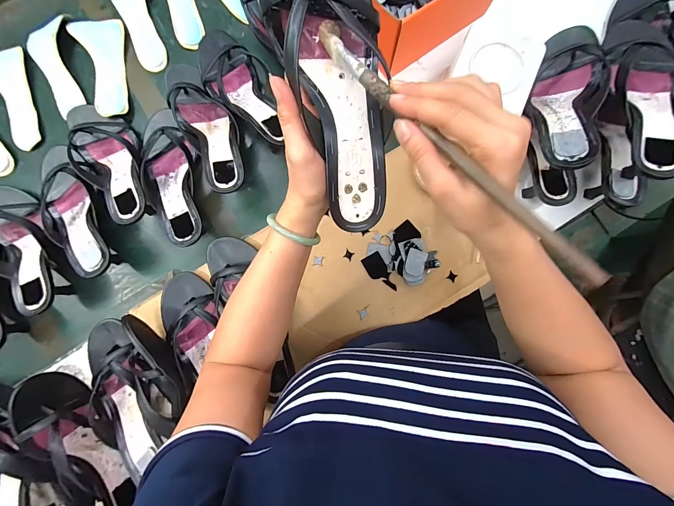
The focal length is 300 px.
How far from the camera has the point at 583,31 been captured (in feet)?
1.38

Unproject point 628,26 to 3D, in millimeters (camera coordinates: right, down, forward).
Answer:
(402, -312, 416)

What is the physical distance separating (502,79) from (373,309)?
13.51 inches

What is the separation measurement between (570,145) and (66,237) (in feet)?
2.30

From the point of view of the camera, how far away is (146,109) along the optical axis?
51.7 centimetres

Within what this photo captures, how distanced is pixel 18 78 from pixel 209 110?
0.34 m

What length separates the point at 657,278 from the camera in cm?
56.0

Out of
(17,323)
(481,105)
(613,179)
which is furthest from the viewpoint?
(17,323)

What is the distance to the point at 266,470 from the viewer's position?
0.19m

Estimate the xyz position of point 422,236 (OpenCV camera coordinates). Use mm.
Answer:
(132, -26, 468)

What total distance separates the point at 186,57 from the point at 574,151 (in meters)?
0.61

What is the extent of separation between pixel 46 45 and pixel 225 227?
43.5 cm

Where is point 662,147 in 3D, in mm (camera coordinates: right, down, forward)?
(389, -126, 361)

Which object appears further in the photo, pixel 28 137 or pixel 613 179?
pixel 28 137

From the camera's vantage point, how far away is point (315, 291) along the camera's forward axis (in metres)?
0.46

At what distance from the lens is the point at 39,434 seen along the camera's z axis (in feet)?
1.18

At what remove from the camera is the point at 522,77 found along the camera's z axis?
1.191 ft

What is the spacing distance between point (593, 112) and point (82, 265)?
0.70 meters

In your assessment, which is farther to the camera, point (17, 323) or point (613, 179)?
point (17, 323)

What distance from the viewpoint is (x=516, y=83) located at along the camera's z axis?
0.36m

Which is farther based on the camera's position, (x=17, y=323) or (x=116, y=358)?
(x=17, y=323)

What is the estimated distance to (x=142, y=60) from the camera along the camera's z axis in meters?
0.52

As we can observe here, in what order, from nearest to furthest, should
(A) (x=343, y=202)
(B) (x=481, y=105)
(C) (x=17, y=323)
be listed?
(B) (x=481, y=105) < (A) (x=343, y=202) < (C) (x=17, y=323)
